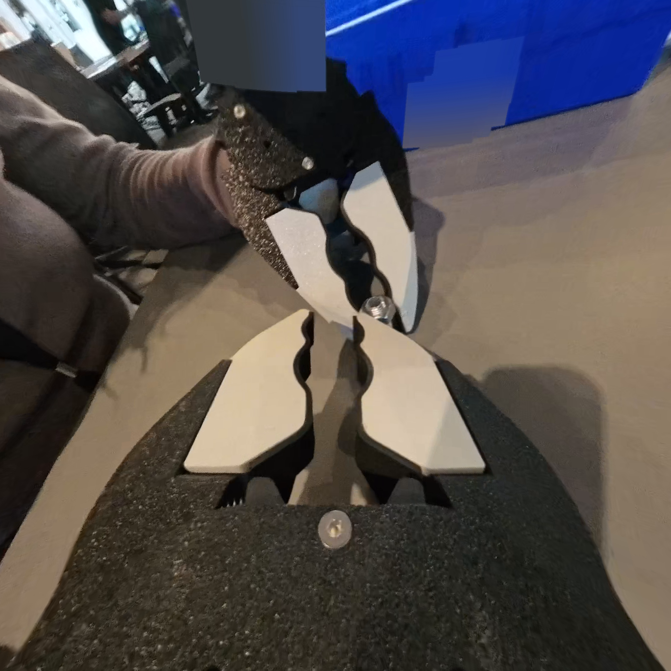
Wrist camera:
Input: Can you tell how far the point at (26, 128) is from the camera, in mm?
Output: 244 millimetres.
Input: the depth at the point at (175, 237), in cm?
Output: 30.8 centimetres.
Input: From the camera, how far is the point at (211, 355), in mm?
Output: 219 millimetres.
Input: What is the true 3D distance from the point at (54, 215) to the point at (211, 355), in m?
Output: 0.204 metres.
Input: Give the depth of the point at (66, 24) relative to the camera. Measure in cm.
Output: 346.7 centimetres.
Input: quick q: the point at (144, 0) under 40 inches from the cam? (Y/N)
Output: N.
